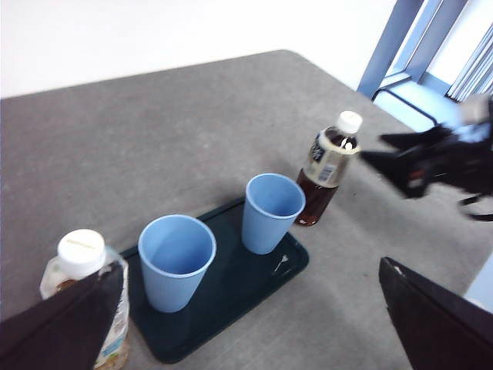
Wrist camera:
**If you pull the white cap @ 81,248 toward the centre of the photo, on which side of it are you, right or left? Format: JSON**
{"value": "right"}

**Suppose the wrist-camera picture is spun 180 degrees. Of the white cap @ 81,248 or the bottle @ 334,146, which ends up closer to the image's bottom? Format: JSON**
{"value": "the bottle"}

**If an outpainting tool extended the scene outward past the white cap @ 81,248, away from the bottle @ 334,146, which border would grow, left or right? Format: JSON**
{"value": "left"}

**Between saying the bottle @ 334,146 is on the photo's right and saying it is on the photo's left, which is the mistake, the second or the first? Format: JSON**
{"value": "the second"}

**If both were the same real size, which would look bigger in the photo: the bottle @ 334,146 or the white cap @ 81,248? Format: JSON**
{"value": "the white cap"}

